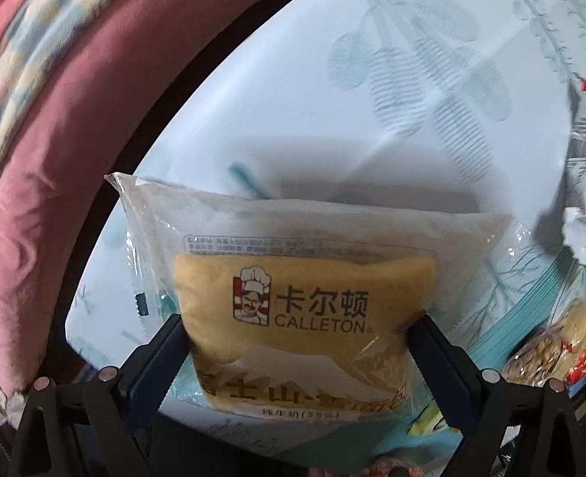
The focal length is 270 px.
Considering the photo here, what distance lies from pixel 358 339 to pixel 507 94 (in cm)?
13.1

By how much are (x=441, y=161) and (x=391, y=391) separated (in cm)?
9.9

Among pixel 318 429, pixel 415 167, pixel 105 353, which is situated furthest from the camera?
pixel 318 429

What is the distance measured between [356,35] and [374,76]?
0.061 feet

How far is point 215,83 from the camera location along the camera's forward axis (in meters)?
0.087

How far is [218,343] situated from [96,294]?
9.1cm

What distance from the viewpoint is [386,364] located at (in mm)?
93

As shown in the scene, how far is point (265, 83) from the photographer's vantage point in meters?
0.088

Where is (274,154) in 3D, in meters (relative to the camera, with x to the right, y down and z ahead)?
(-0.007, -0.031, 0.098)

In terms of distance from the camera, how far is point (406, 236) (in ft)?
0.322

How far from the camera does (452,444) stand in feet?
0.728

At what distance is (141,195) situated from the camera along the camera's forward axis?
3.95 inches

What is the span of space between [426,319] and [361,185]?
0.190 feet

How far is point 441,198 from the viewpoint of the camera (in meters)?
0.105

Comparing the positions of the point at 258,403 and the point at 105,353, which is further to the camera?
the point at 105,353

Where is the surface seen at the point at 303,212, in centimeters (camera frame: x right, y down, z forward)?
(0.4, -0.9, 9.5)

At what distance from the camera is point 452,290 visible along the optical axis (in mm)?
123

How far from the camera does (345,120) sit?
9.3 centimetres

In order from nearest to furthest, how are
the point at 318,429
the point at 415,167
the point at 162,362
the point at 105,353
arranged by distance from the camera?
the point at 162,362, the point at 415,167, the point at 105,353, the point at 318,429

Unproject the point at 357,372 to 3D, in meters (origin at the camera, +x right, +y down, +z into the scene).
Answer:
(0.025, 0.051, 0.092)

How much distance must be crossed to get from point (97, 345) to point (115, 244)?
0.288ft

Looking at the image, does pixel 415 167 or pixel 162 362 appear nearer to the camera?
pixel 162 362
